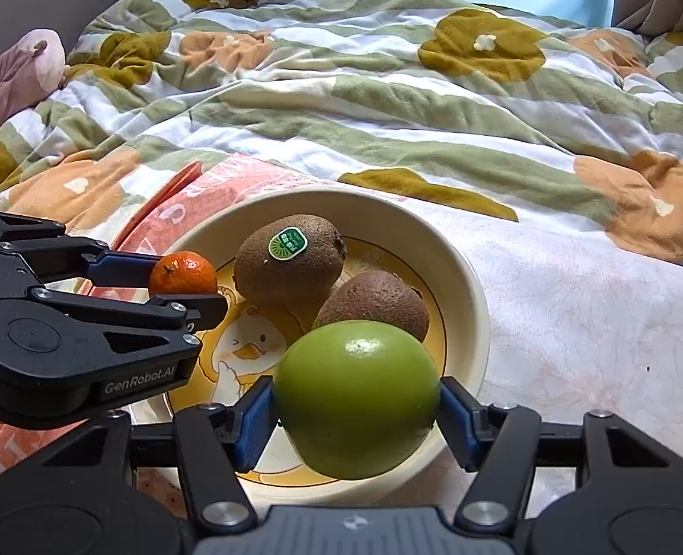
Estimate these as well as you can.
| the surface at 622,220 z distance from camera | 49.4 centimetres |
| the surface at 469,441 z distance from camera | 9.7 centimetres |
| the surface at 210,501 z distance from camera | 6.0 centimetres |
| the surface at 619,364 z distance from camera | 21.4 centimetres |
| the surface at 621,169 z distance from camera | 55.1 centimetres |
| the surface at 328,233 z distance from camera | 24.6 centimetres |
